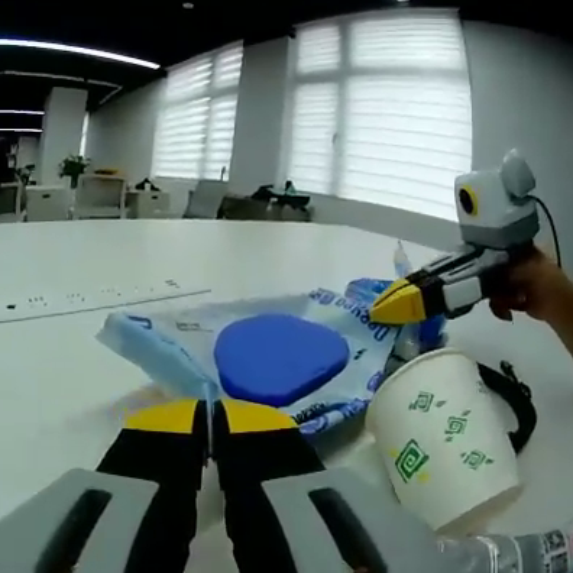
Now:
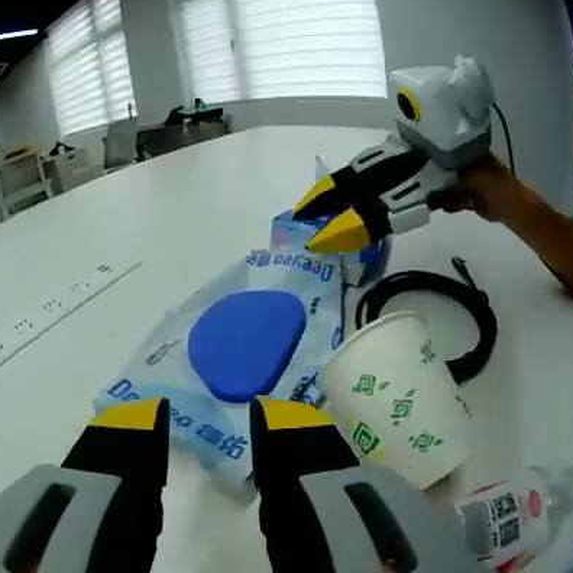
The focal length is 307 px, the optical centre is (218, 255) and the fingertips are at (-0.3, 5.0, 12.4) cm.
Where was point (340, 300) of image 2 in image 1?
[386, 359]
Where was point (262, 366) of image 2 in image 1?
[286, 382]
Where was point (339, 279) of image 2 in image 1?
[391, 344]
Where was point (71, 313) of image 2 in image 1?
[128, 304]
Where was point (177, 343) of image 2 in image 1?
[208, 332]
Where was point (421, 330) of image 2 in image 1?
[476, 370]
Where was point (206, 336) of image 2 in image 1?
[239, 338]
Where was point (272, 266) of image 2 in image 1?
[332, 307]
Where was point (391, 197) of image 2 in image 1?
[448, 274]
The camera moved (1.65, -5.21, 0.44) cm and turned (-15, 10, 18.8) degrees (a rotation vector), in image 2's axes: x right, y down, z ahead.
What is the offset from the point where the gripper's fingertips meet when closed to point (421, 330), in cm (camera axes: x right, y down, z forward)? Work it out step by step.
Same point in image 1: (476, 370)
Lens distortion: significant, but it mostly cancels in the depth
With the camera's turn undone = (476, 370) rotated by (15, -10, -18.8) degrees = (398, 211)
Disparity in y = 211 - 330 = -119 px
Pixels from centre = 211 - 255 = -44 px
Depth = (focal length * move down - pixels from centre * move ahead) / disparity = (307 * (-5.21) - (-44) * 0.44) / (-119) = (-1599.47 - (-19.36)) / (-119) = -1580.11 / (-119) = 13.3 cm
Right of the camera ≈ 10.8 cm
Down from the camera ≈ 3.9 cm
Offset = (right, down, depth) - fingertips = (10.8, 3.9, 13.3) - (-0.3, 5.0, 12.4) = (11.1, -1.1, 0.9) cm
If I closed now, would that point be between the fingertips? no
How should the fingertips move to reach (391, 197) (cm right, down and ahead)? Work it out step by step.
Same point in image 1: (448, 274)
Lens distortion: too large to triangulate
Depth by eye ≈ 20.0 cm
Right of the camera ≈ 12.9 cm
Down from the camera ≈ -4.4 cm
Offset = (right, down, depth) - fingertips = (12.9, -4.4, 20.0) - (-0.3, 5.0, 12.4) = (13.2, -9.4, 7.6) cm
If I closed now, would that point be between the fingertips? no
